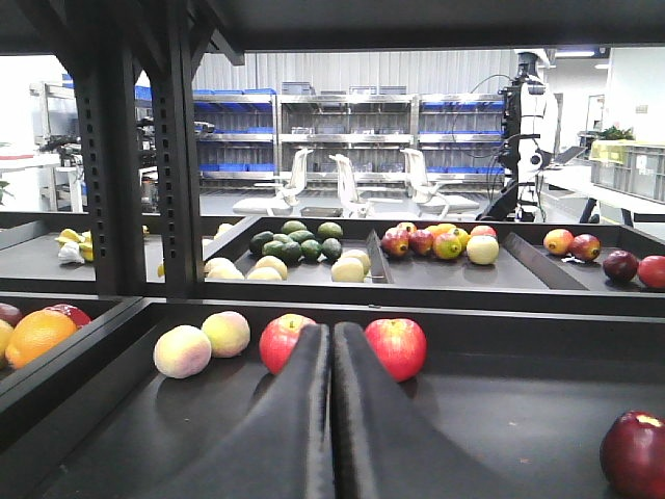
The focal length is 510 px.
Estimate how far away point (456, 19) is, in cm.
111.5
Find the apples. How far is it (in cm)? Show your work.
Position in the image: (397, 346)
Endpoints: (385, 319), (417, 372)
Size in the image = √((417 - 385)² + (372 - 319)²) = 62 px
True size ≈ 8.7 cm
Distance from the camera = focal length · true size / size in the image = 510 · 8.7 / 62 = 71.6 cm
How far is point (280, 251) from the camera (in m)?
1.363
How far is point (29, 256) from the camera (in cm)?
146.9
